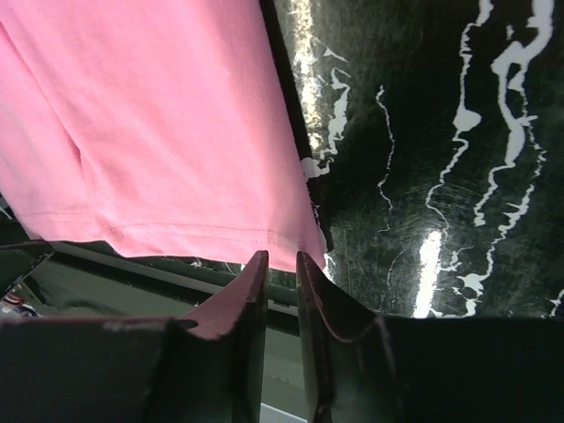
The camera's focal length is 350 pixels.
Say whether the pink cloth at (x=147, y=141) is less than 4 centimeters from the pincer tips. True or false?
Answer: False
